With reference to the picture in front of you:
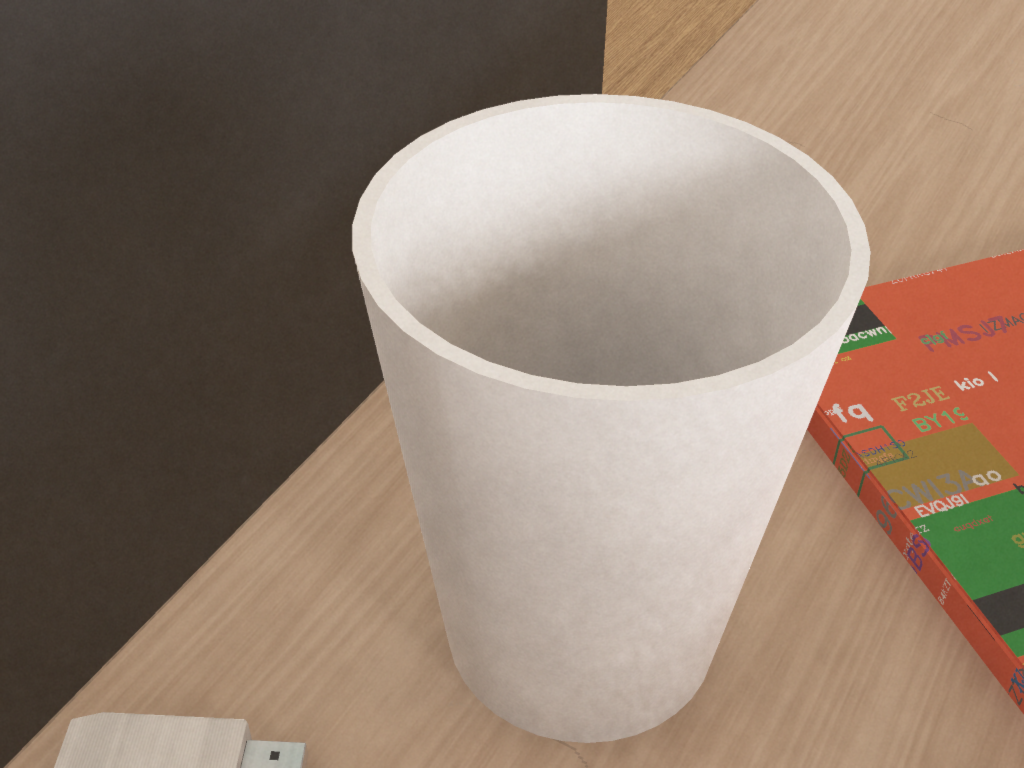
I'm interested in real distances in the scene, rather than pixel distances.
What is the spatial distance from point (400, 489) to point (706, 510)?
0.123 m

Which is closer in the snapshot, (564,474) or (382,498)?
(564,474)

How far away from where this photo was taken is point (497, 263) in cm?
25.2

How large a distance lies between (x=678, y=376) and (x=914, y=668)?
82 millimetres

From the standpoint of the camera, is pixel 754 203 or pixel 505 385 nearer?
pixel 505 385

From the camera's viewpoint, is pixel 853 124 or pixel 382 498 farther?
pixel 853 124

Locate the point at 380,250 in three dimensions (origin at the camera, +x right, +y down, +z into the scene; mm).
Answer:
(-22, -23, 215)

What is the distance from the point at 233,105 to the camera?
43.5 cm

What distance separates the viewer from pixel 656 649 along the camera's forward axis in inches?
9.26

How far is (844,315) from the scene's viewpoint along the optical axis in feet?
0.630

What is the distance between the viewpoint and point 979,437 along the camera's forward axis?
0.313 meters

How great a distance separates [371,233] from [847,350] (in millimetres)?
172

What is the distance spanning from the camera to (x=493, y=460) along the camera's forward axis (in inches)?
7.73

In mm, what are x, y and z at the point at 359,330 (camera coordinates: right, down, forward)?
(-68, -24, 566)

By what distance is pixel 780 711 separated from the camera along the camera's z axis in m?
0.267

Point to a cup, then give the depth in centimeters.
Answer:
[614,286], 26.1 centimeters

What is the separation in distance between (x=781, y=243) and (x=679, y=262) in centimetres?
2.6

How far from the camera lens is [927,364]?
333 millimetres
